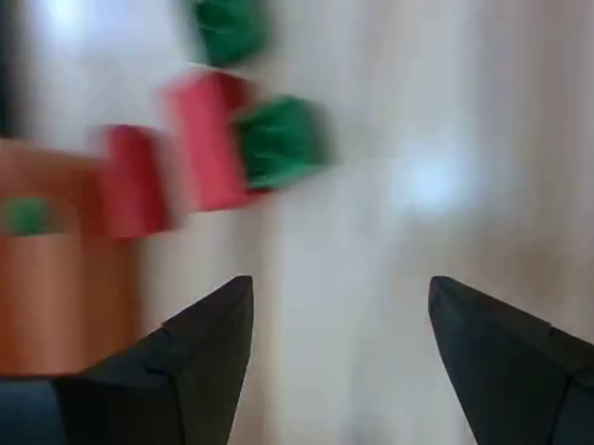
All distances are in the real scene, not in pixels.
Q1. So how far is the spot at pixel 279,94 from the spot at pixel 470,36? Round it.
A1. around 0.09m

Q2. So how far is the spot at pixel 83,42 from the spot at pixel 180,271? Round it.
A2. around 0.17m

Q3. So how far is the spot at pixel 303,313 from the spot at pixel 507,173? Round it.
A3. around 0.11m

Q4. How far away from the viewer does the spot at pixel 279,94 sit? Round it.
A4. around 0.20m

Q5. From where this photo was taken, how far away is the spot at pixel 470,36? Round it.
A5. around 0.15m

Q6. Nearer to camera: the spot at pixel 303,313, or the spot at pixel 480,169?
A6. the spot at pixel 480,169

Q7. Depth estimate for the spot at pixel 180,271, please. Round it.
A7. around 0.24m

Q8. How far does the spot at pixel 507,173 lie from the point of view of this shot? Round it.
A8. around 0.15m

